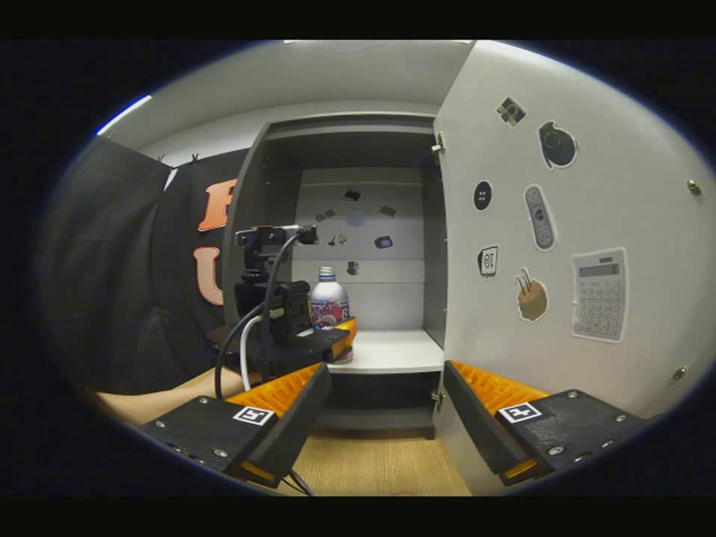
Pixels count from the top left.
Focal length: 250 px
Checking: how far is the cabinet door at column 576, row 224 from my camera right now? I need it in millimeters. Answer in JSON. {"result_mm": 95}
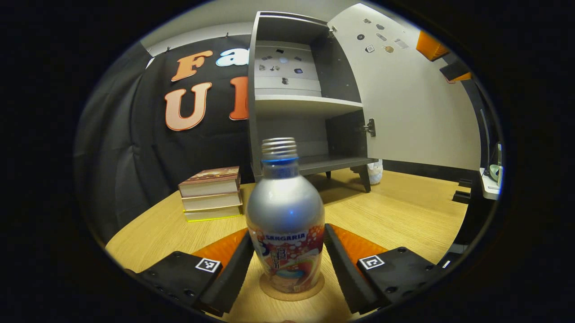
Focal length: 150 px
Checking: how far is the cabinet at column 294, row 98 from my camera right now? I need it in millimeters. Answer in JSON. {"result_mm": 337}
